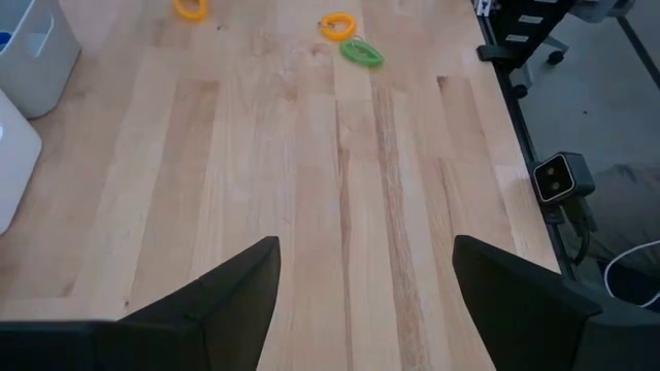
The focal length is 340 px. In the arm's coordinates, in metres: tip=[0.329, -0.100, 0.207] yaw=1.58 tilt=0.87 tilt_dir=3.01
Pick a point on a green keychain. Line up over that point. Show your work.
Green keychain: at (358, 52)
Where the gripper would land: (306, 327)
Offset right in the picture: about 0.056 m
Offset up in the picture: about 0.340 m
Picture right, in the arm's axes = (cos(yaw), sin(yaw)) = (cos(1.58), sin(1.58)) = (-0.009, 1.000)
Picture up, in the arm's axes = (-sin(yaw), cos(yaw)) = (-1.000, -0.009)
Move = offset right * picture right + offset up * picture up = 0.056 * (-0.009, 1.000) + 0.340 * (-1.000, -0.009) = (-0.341, 0.053) m
New position = tip + move = (0.329, -0.100) + (-0.341, 0.053) = (-0.012, -0.047) m
Distance to move = sqrt((-0.341)^2 + 0.053^2) = 0.345 m
Lined up before the move (within 0.02 m)? 0.345 >= 0.02, so no
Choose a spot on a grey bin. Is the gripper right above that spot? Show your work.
Grey bin: at (39, 52)
Where the gripper would land: (306, 327)
Offset right in the picture: about -0.274 m
Offset up in the picture: about 0.239 m
Picture right, in the arm's axes = (cos(yaw), sin(yaw)) = (cos(1.58), sin(1.58)) = (-0.009, 1.000)
Picture up, in the arm's axes = (-sin(yaw), cos(yaw)) = (-1.000, -0.009)
Move = offset right * picture right + offset up * picture up = -0.274 * (-0.009, 1.000) + 0.239 * (-1.000, -0.009) = (-0.237, -0.276) m
New position = tip + move = (0.329, -0.100) + (-0.237, -0.276) = (0.092, -0.376) m
Distance to move = sqrt((-0.237)^2 + (-0.276)^2) = 0.364 m
Lined up (within 0.02 m)? 0.364 >= 0.02, so no
